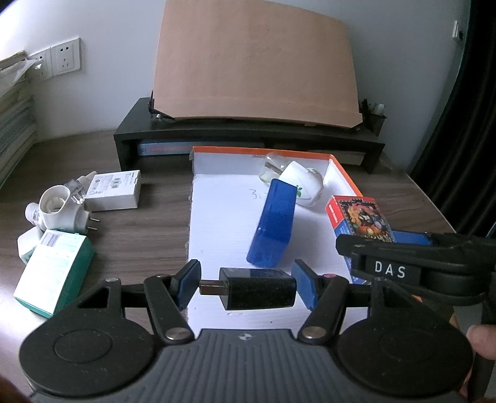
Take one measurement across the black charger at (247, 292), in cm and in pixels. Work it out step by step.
Real size ≈ 2.5 cm
Edges: (247, 268), (247, 310)
Apparent size = 310 - 268 = 42 px
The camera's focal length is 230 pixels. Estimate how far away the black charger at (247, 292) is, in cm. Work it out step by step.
Depth = focal length * real size / apparent size = 230 * 2.5 / 42 = 13.7 cm
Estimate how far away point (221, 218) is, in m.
0.295
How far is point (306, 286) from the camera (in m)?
0.114
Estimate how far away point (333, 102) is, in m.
0.384
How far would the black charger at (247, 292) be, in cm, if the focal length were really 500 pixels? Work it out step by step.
Depth = focal length * real size / apparent size = 500 * 2.5 / 42 = 29.8 cm
